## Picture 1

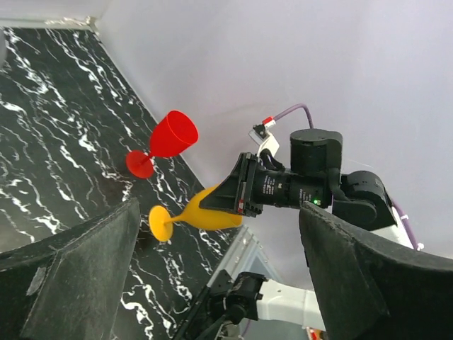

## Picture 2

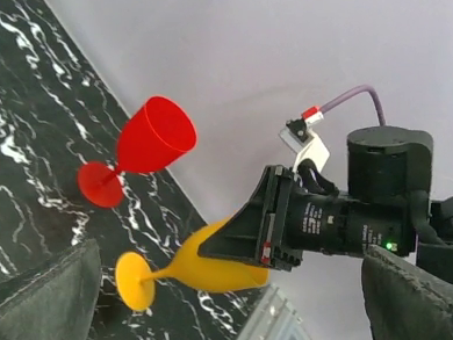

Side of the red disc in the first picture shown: left.
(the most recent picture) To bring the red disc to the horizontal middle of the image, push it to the right.
